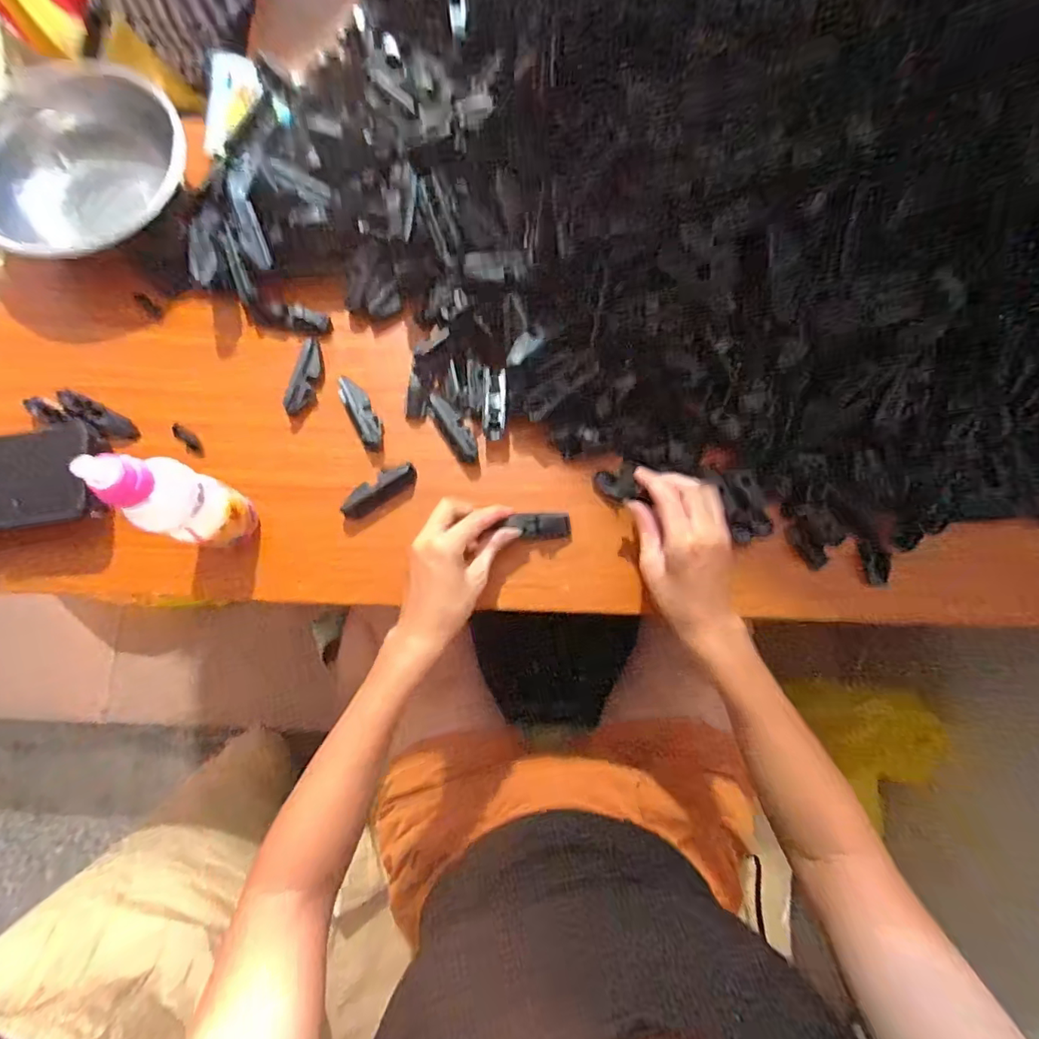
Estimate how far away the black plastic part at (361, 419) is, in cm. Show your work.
Edges: (342, 376), (380, 452)
Actual size ~ 7.7 cm
Size in the image = sqrt((380 - 342)**2 + (452 - 376)**2) = 85 px
Focal length ~ 520 px
Depth = focal length * actual size / size in the image = 520 * 7.7 / 85 = 47.1 cm
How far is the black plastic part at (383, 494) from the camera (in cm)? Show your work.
Edges: (341, 513), (415, 467)
Actual size ~ 7.6 cm
Size in the image = sqrt((415 - 341)**2 + (513 - 467)**2) = 87 px
Depth = focal length * actual size / size in the image = 520 * 7.6 / 87 = 45.4 cm
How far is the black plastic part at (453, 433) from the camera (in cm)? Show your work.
Edges: (431, 393), (477, 464)
Actual size ~ 7.6 cm
Size in the image = sqrt((477 - 431)**2 + (464 - 393)**2) = 85 px
Depth = focal length * actual size / size in the image = 520 * 7.6 / 85 = 46.5 cm
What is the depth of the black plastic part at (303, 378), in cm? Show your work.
Edges: (318, 339), (291, 418)
Actual size ~ 7.6 cm
Size in the image = sqrt((318 - 291)**2 + (418 - 339)**2) = 83 px
Depth = focal length * actual size / size in the image = 520 * 7.6 / 83 = 47.6 cm
